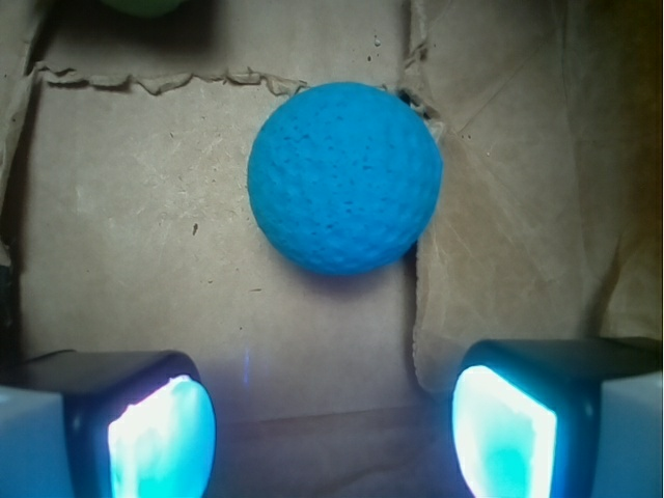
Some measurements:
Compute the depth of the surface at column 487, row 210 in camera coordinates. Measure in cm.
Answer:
The surface at column 487, row 210 sits about 9.4 cm away.
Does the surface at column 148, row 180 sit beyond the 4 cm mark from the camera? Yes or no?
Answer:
Yes.
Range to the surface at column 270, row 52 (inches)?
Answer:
Maybe 3.6 in.
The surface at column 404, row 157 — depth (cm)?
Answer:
That's 5.8 cm.
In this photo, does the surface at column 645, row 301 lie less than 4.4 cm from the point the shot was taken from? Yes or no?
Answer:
No.
